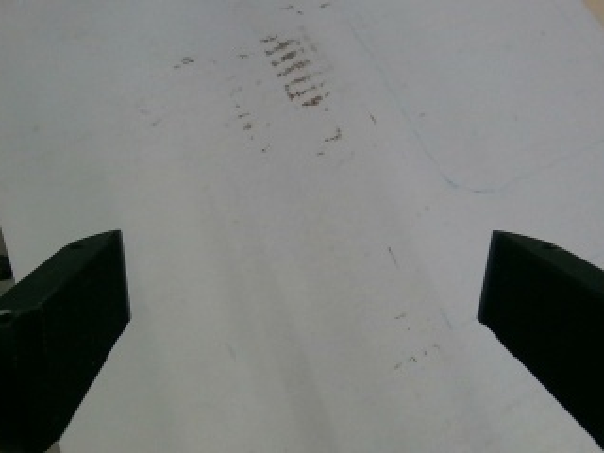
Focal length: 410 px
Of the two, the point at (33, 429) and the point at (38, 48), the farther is the point at (38, 48).
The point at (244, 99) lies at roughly 12.2 in from the camera.
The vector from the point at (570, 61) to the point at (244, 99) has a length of 10.7 in.
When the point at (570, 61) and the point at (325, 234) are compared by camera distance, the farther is the point at (570, 61).
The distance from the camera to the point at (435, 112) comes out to 12.8 in.
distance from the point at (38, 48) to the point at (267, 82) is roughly 7.1 in
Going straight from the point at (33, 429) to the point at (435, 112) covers 12.8 in.
